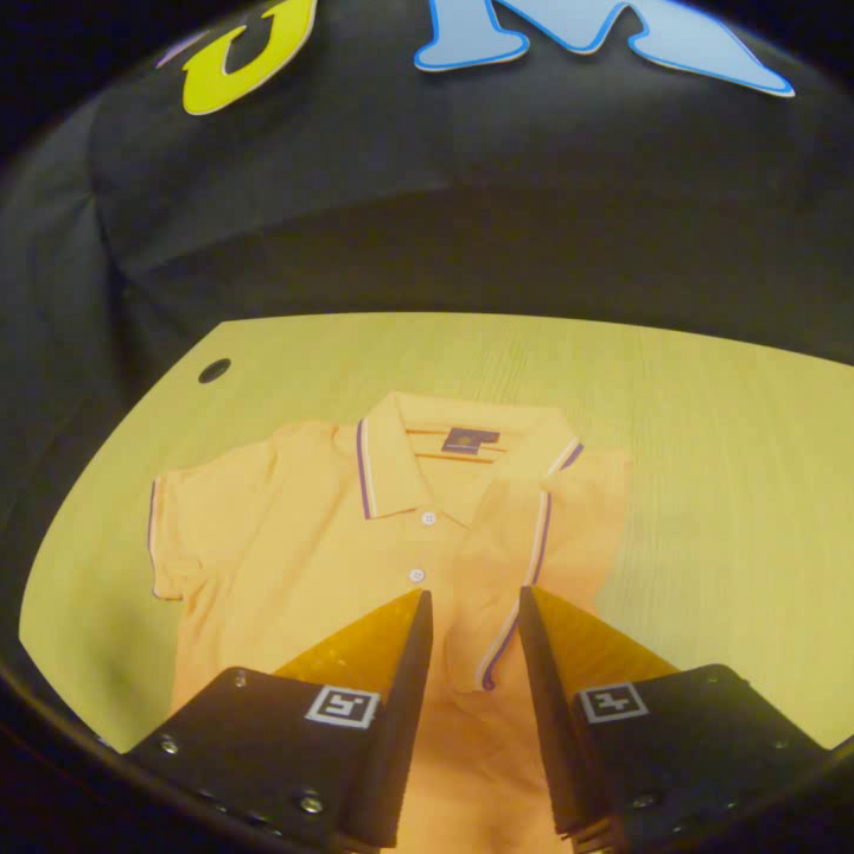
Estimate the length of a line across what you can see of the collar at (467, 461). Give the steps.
Actual size ≈ 15.5 cm
Edge pixels: (357, 453), (561, 468)
Size in the image = √((561 - 357)² + (468 - 453)²) = 205 px
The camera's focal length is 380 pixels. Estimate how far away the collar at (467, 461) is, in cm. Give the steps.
Depth = focal length × actual size / size in the image = 380 × 15.5 / 205 = 28.7 cm
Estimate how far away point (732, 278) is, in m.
0.344
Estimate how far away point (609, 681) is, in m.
0.076
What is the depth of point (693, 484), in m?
0.252
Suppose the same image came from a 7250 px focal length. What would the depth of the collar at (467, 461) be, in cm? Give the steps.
Depth = focal length × actual size / size in the image = 7250 × 15.5 / 205 = 548.2 cm
